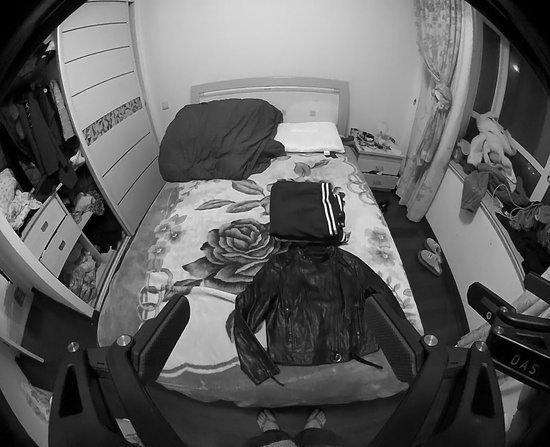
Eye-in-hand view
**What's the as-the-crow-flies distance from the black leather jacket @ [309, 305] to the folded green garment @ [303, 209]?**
The distance is about 406 mm.

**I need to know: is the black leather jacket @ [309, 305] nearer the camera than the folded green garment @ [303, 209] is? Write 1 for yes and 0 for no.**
1

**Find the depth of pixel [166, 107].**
Roughly 1655 mm.

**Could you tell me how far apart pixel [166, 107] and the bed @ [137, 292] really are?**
Approximately 1816 mm.

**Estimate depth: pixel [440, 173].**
1240 mm or so.

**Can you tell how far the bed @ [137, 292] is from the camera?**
The camera is 817 mm from the bed @ [137, 292].

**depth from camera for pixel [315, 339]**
650 mm or so.

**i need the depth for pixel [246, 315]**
It's about 718 mm away.

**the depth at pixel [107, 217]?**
I'd say 1441 mm.

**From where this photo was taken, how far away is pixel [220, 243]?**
984 mm or so.

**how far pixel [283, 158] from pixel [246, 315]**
1166 mm

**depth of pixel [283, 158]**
Around 1503 mm.

